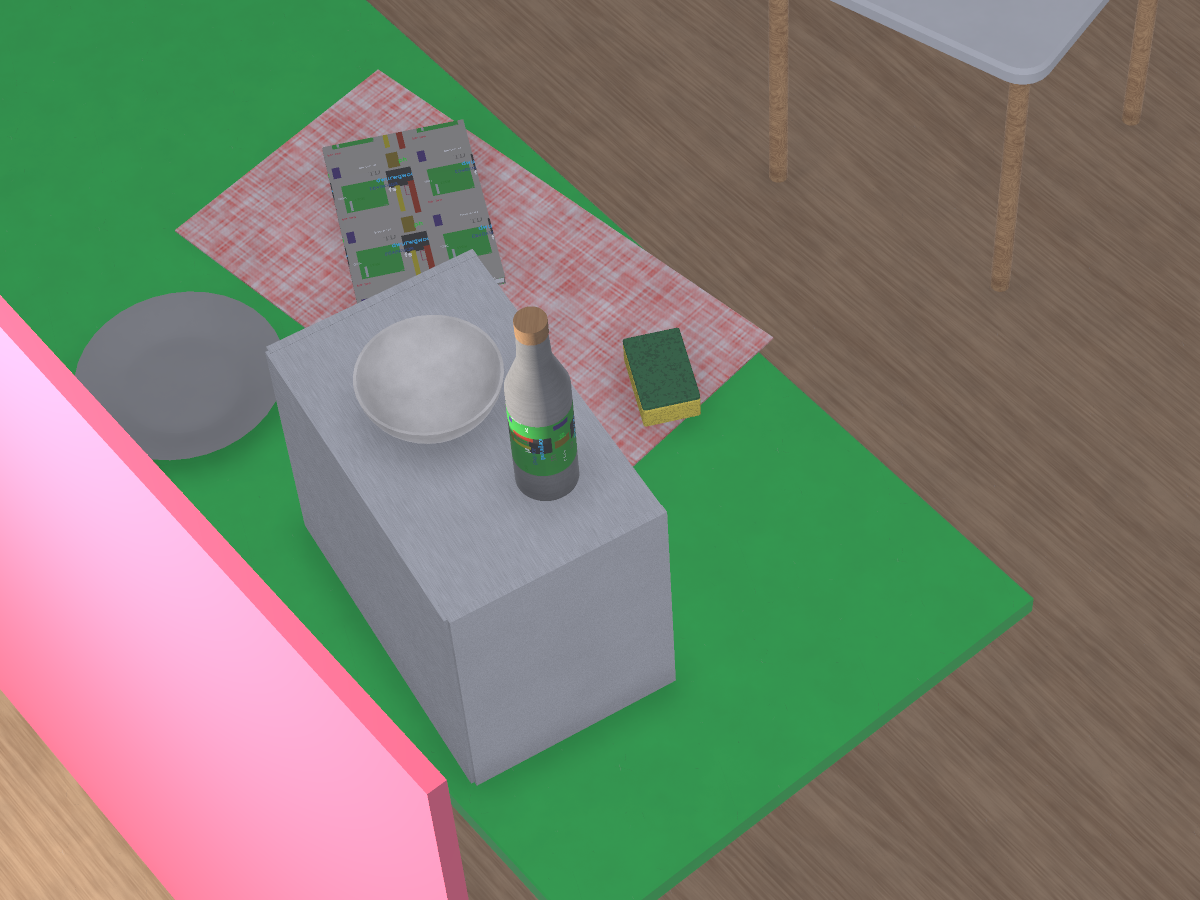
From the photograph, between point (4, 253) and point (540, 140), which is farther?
point (540, 140)

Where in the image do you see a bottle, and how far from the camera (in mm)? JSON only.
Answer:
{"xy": [540, 412], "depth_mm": 2585}

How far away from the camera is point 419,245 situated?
10.674 feet

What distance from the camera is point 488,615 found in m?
2.647

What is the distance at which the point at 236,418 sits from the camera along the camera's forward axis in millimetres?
3130

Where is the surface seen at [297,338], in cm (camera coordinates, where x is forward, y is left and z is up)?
(282.1, 29.2, 10.7)

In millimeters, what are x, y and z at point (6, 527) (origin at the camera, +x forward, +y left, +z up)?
(3174, 644, -84)

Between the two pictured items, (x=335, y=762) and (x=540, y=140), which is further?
(x=540, y=140)

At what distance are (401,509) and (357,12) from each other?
984 millimetres

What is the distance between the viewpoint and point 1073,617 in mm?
3867

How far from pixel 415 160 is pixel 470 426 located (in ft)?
2.322

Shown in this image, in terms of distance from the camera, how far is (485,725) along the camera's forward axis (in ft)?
9.142

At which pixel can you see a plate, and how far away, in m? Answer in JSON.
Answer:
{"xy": [182, 372], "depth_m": 3.177}

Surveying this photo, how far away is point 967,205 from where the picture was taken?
429.1 cm

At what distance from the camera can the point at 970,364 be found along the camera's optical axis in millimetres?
4120

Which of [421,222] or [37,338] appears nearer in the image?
[37,338]

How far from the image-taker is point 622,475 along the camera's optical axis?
270.8cm

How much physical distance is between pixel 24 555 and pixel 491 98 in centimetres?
150.8
